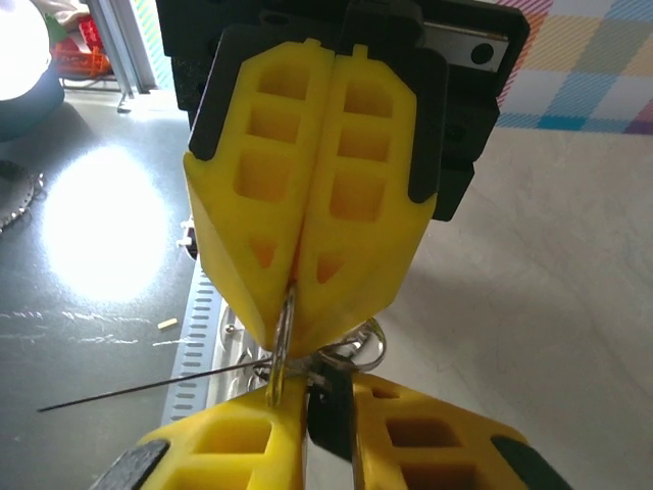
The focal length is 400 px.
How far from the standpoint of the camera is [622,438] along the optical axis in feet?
1.353

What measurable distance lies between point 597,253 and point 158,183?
0.620m

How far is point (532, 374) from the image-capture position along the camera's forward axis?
44.6cm

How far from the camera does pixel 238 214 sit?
0.243 ft

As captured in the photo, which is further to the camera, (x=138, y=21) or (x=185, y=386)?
(x=138, y=21)

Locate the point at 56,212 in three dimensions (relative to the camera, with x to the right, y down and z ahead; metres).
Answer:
(-0.353, -0.045, 0.529)

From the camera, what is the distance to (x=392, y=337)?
0.461 meters

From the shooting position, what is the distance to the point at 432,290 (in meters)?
0.500

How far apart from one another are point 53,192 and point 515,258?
2.085 ft

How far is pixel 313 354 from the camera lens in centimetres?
8.5

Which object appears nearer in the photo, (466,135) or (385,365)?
(466,135)

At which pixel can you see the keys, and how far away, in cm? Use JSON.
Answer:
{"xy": [327, 423], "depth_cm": 8.6}

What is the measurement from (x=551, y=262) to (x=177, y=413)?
19.48 inches

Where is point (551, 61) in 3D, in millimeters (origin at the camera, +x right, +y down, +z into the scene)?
(377, -303, 652)

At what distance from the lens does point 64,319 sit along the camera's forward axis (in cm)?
44.7

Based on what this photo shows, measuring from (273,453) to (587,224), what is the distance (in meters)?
0.651

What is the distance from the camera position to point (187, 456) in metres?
0.060

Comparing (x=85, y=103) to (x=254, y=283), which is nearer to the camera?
(x=254, y=283)

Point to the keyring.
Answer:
(281, 342)
